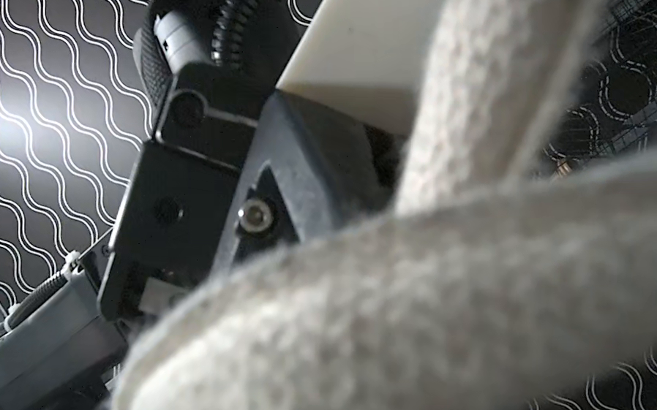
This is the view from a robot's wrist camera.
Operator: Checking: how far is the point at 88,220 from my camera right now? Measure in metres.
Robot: 0.677
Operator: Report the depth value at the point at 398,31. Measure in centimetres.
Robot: 11.8
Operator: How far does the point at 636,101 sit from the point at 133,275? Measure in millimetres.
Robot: 631
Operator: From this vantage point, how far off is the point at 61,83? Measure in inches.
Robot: 26.2
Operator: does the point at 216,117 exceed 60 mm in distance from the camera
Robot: Yes
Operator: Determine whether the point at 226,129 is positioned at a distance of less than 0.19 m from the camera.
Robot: Yes
